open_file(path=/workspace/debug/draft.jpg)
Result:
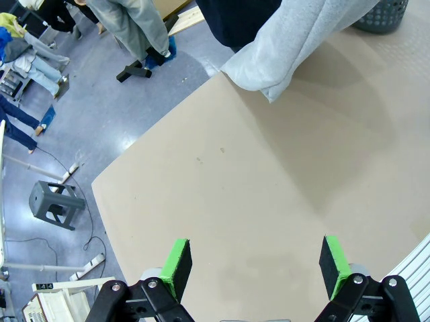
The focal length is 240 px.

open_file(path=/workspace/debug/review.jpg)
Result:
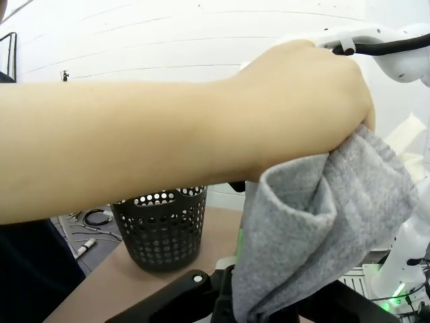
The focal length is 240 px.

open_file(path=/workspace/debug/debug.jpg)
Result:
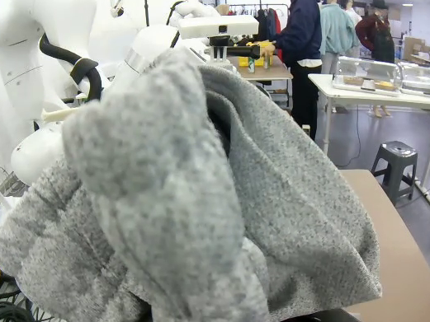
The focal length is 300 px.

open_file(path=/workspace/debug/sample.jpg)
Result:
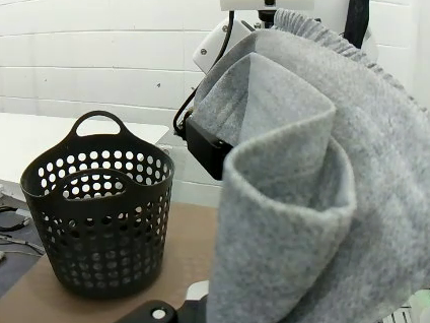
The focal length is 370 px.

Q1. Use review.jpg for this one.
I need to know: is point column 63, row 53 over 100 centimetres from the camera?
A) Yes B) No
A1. A

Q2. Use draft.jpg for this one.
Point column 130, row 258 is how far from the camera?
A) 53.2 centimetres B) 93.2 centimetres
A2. A

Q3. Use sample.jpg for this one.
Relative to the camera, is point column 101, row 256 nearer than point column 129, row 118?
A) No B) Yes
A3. B

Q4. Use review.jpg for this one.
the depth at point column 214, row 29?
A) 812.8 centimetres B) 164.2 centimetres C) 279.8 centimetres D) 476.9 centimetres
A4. B

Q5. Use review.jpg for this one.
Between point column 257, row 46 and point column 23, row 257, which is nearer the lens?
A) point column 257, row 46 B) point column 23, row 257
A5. B

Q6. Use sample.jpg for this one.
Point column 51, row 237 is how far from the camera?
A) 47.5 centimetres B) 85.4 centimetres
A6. A

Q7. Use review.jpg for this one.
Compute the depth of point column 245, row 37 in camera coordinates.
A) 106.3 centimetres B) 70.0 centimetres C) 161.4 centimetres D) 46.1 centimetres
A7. C

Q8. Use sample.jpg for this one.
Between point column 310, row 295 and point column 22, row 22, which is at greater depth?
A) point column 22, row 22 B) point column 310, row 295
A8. A

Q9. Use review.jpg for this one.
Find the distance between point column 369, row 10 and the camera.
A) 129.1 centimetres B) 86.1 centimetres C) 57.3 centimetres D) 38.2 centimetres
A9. A

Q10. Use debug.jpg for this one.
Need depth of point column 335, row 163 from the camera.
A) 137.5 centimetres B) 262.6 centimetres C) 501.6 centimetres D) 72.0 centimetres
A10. B

